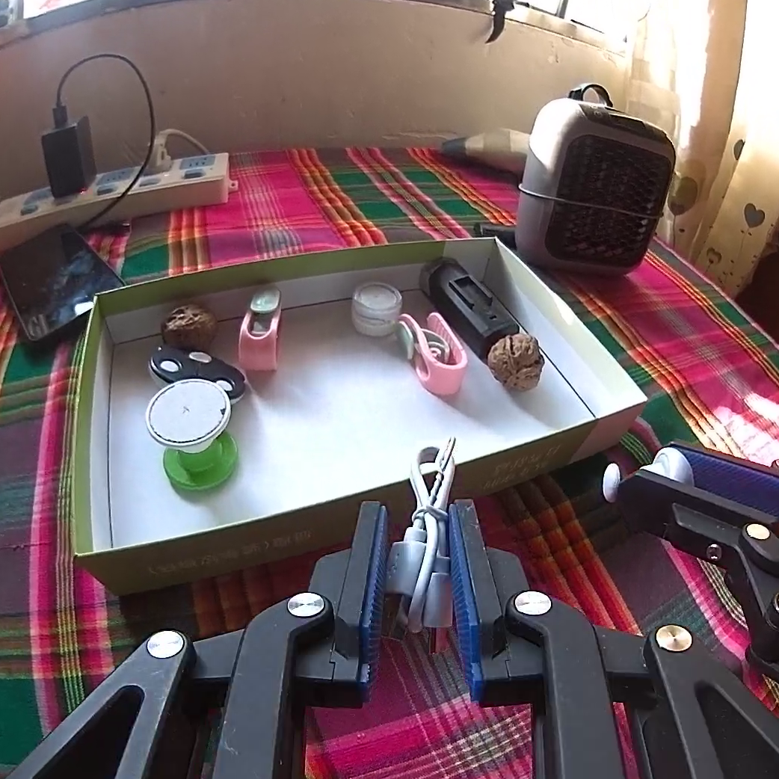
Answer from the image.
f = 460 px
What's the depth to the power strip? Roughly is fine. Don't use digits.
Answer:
Thirty-two centimetres.
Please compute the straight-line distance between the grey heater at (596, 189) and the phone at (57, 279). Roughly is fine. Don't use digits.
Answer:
Thirty-eight centimetres.
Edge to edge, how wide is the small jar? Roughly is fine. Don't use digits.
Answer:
Three centimetres.
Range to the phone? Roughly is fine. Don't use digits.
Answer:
Twenty-four centimetres.
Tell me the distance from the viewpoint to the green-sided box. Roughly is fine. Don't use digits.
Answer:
Fifteen centimetres.
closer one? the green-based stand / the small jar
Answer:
The green-based stand.
